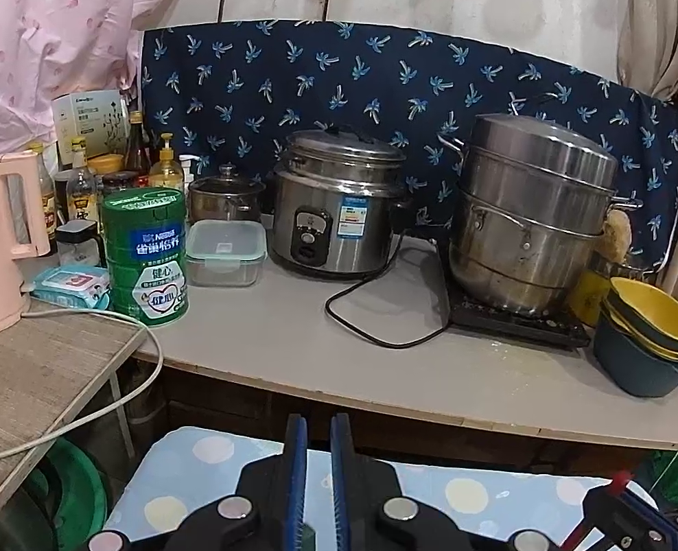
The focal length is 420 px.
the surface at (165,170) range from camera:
34 inches
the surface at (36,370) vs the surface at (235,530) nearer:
the surface at (235,530)
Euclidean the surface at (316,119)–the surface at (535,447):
34 inches
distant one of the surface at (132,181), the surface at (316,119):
the surface at (316,119)
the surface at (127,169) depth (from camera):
35 inches
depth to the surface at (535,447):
27 inches
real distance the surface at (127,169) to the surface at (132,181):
4 inches
